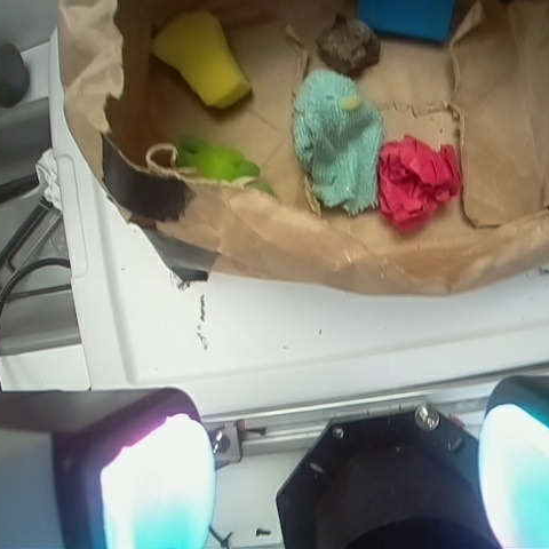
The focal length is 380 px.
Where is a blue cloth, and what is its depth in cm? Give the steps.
Position in the image: (336, 142)
Opposite edges: (331, 208), (342, 74)
Span in pixels = sqrt((342 - 331)^2 + (208 - 74)^2) = 134 px
Real span: about 7.6 cm
Depth = focal length * real span / span in pixels = 380 * 7.6 / 134 = 21.6 cm
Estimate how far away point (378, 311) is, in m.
0.263
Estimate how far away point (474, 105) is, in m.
0.250
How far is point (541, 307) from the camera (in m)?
0.260
